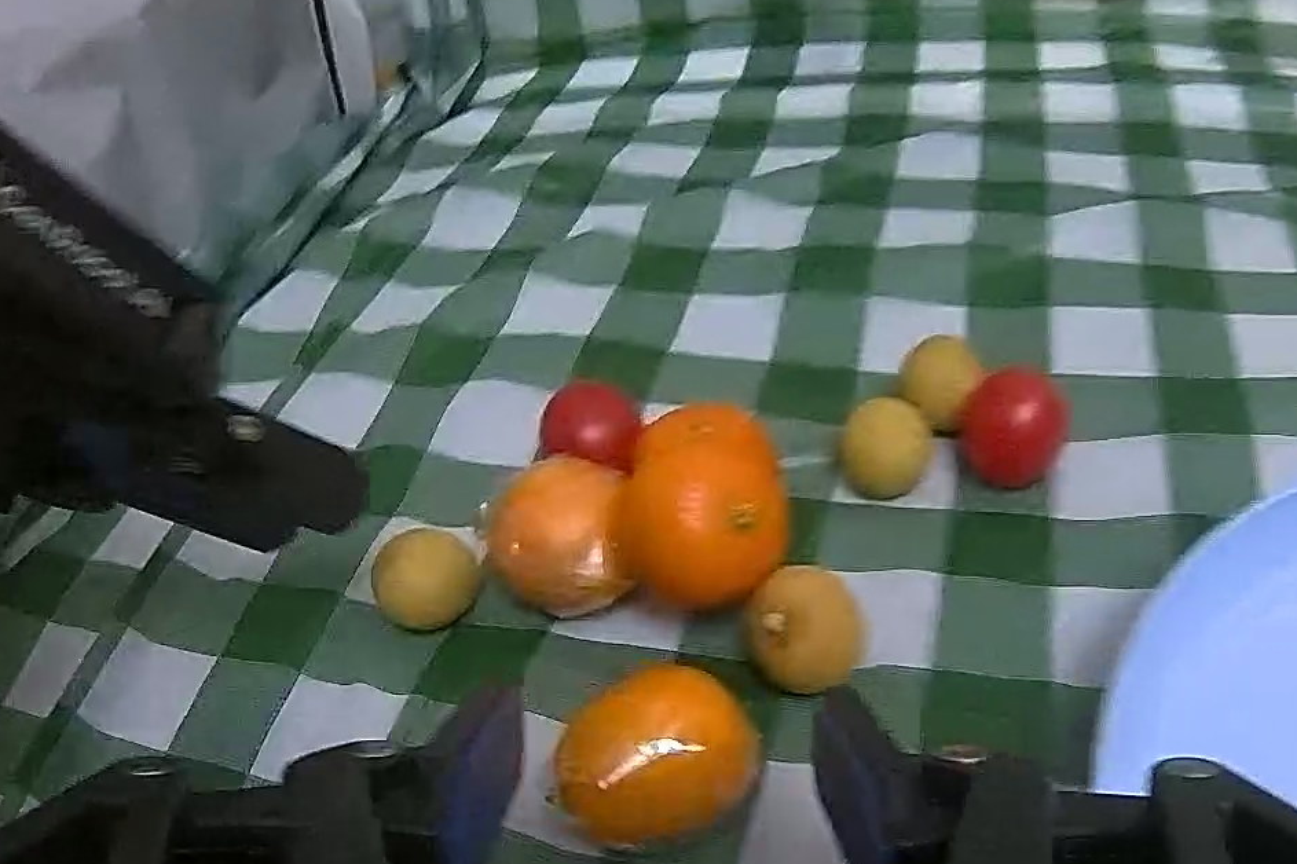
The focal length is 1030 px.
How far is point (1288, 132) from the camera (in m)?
0.37
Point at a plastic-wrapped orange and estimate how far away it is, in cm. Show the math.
Location: (659, 754)
Opposite edges: (571, 819), (738, 698)
Apparent span = √((738 − 571)² + (819 − 698)²) = 206 px
True span ≈ 4.1 cm
Depth = focal length × true span / apparent span = 1030 × 4.1 / 206 = 20.5 cm
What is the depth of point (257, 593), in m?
0.27
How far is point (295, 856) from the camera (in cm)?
7.5
